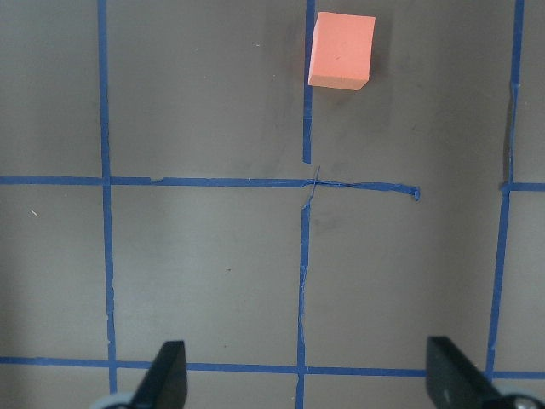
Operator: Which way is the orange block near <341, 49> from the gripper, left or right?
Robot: right
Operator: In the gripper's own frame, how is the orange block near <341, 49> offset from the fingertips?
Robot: right 5.5 centimetres; up 19.1 centimetres; forward 26.3 centimetres
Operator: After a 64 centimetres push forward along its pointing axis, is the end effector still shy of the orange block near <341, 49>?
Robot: no
